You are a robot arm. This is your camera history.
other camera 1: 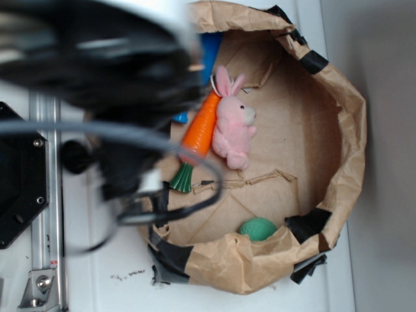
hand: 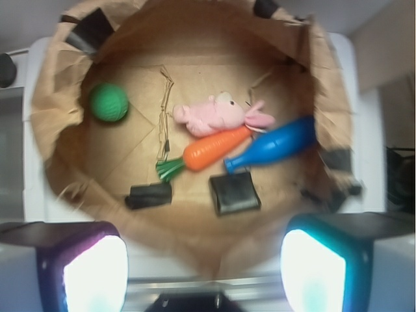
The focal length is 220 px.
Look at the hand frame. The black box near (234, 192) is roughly 2 inches across.
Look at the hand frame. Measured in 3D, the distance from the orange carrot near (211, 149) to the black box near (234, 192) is 2 inches.
